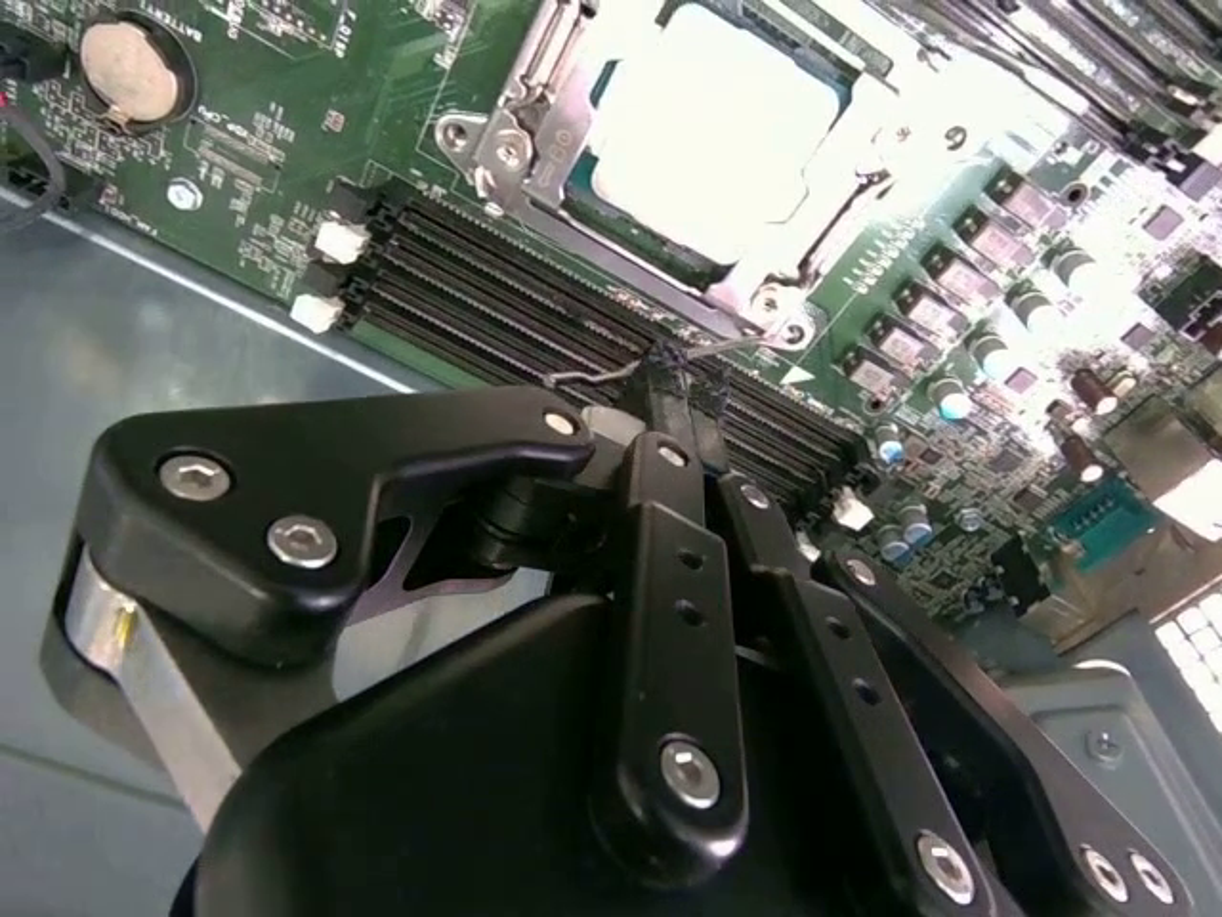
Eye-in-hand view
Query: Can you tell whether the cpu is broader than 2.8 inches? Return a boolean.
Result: false
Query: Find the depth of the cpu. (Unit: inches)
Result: approx. 6 inches
